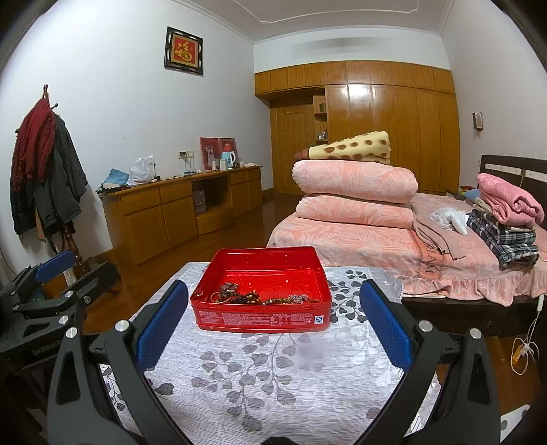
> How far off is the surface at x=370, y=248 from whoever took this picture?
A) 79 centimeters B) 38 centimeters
A
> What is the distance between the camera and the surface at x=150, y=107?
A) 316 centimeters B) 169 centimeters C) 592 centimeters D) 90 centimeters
B
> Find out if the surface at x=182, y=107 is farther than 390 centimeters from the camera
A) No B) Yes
A
